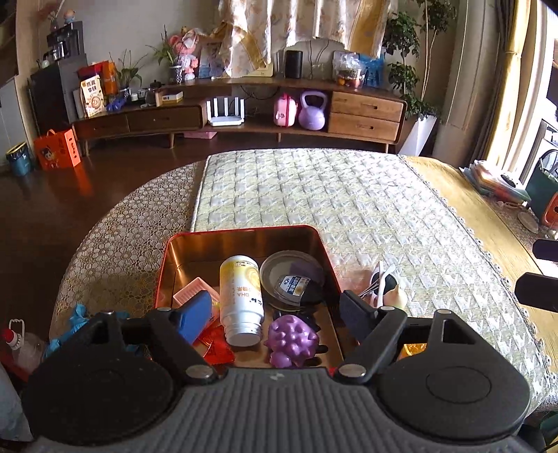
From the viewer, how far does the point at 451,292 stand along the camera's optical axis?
0.311 meters

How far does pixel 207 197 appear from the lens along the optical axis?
455mm

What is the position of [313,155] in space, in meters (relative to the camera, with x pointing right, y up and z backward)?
(0.087, 0.180, -0.596)

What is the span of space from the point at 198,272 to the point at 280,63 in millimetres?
1730

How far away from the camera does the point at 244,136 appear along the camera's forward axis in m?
1.833

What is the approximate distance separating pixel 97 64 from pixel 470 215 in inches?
95.20

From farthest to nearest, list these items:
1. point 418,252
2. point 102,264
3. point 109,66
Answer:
point 109,66 > point 418,252 > point 102,264

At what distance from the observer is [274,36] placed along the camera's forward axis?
1347 mm

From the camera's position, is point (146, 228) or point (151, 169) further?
point (151, 169)

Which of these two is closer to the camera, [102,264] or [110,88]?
[102,264]

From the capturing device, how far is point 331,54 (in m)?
1.519

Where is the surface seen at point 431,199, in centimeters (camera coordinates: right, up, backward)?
(33.8, 7.1, -49.3)

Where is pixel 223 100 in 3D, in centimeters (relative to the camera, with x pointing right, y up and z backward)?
(-36.5, 90.8, -161.1)

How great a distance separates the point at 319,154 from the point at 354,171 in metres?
0.100

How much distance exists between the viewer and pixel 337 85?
4.895ft

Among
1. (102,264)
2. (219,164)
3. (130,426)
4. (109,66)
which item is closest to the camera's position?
(130,426)

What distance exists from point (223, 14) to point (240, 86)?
573 mm

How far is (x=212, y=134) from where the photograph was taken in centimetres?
181.9

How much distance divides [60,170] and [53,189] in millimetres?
294

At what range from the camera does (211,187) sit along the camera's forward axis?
476 millimetres

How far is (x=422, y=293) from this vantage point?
313 mm

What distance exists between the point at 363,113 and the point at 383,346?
1709 millimetres

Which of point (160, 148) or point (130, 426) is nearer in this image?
point (130, 426)
